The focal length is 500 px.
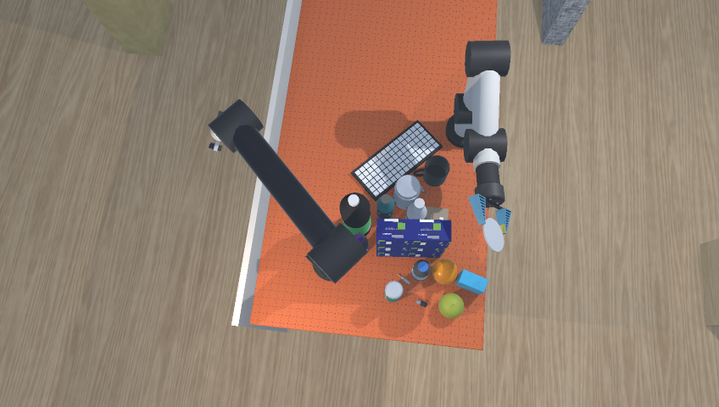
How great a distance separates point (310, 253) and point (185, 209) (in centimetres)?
156.0

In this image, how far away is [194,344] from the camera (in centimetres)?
224.7

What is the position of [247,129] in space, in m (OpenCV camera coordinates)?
(-0.263, -0.173, 1.170)

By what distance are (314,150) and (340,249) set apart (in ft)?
2.505

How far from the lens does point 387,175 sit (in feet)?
5.538

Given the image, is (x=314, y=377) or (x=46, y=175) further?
(x=46, y=175)

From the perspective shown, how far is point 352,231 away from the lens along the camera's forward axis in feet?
5.066

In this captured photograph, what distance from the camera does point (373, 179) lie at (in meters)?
1.683

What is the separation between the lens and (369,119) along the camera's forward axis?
5.778 ft

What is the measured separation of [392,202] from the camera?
1537mm

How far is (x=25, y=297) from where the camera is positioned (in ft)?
7.648

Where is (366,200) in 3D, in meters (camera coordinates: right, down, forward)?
(0.021, -0.008, 1.429)

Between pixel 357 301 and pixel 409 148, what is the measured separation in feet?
1.775

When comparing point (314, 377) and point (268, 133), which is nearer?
point (268, 133)

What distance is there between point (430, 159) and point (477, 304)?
19.19 inches

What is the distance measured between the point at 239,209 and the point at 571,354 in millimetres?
1642

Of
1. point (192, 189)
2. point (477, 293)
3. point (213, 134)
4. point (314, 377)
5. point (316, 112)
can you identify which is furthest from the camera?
point (192, 189)

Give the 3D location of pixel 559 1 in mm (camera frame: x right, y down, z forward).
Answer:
(943, -955, 2365)

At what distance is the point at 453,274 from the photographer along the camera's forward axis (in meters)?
1.539

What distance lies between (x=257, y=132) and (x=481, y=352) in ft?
4.982

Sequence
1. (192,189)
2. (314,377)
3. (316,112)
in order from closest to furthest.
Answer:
1. (316,112)
2. (314,377)
3. (192,189)

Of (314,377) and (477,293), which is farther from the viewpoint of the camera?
(314,377)

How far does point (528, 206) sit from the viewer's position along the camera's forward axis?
2.366 m
